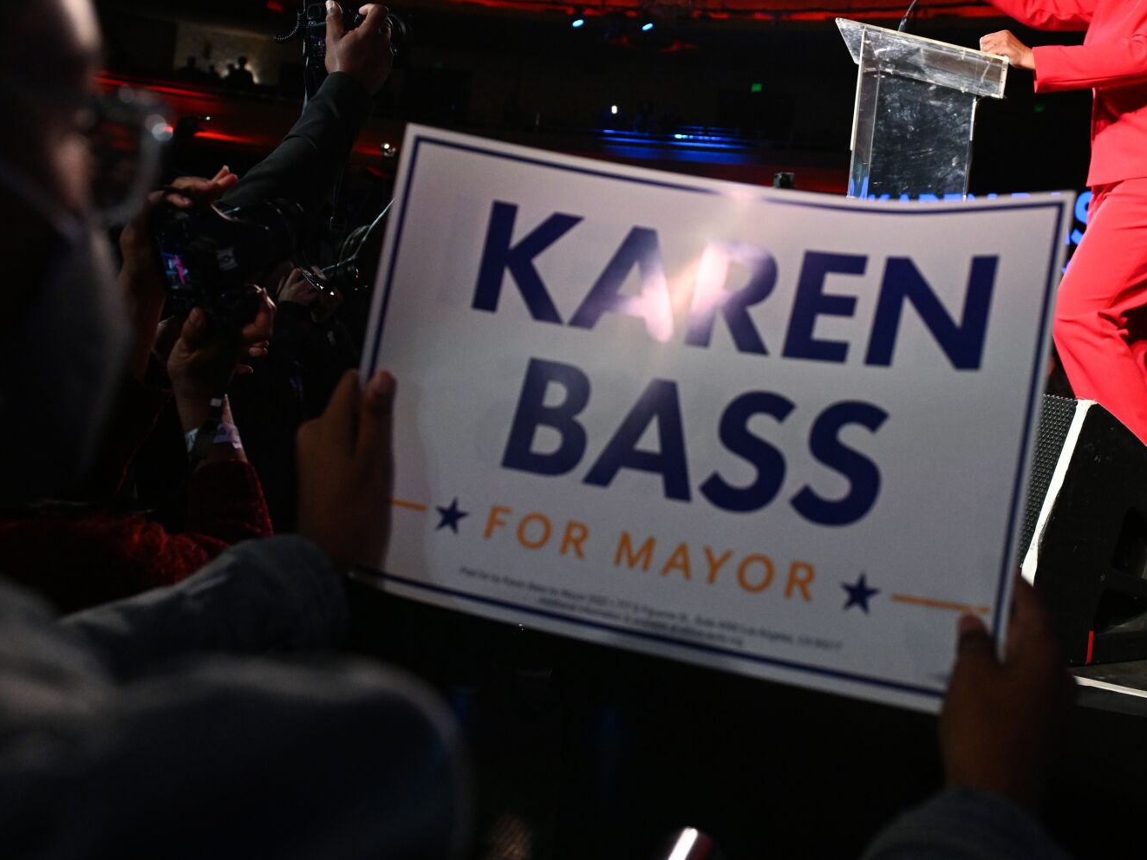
The segment joining the video camera at column 222, row 253 and the face mask at column 21, row 371 has a length of 69.1cm.
Between point column 998, row 345 and point column 40, row 18, the distance is 59.1cm.
From the lens, the video camera at column 222, row 253 is about 125.3cm away.
The face mask at column 21, row 371 appears at a camera distance of 57.5cm.
Point column 40, row 18 has a depth from the camera of 54.3cm.
The range from the camera to point column 387, row 335 is 87.7cm.
The distance from the camera to point column 1127, row 605 is 142.8cm.
Point column 998, row 345 sits 81.2cm from the camera.
